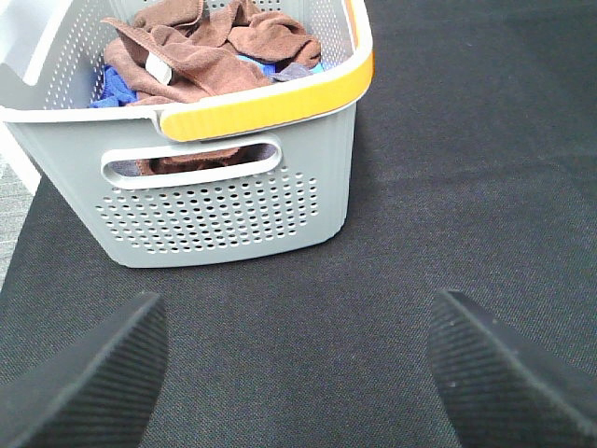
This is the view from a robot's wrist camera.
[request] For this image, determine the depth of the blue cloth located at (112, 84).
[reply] ~490 millimeters
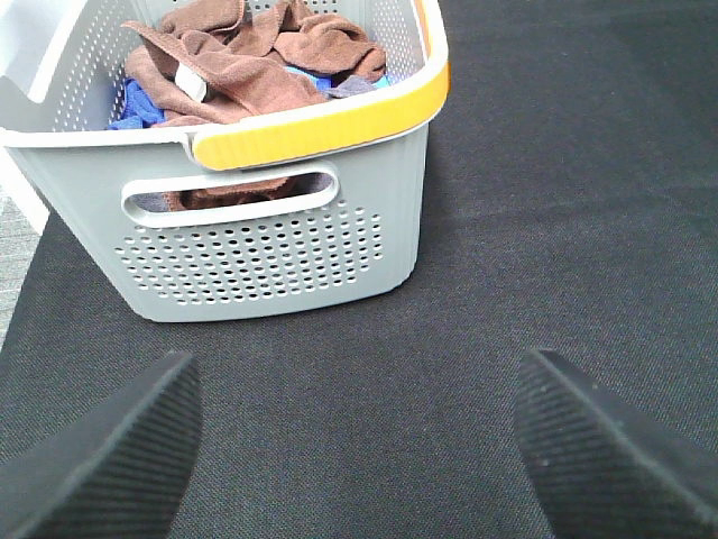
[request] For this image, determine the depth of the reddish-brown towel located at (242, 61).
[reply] ~438 millimeters
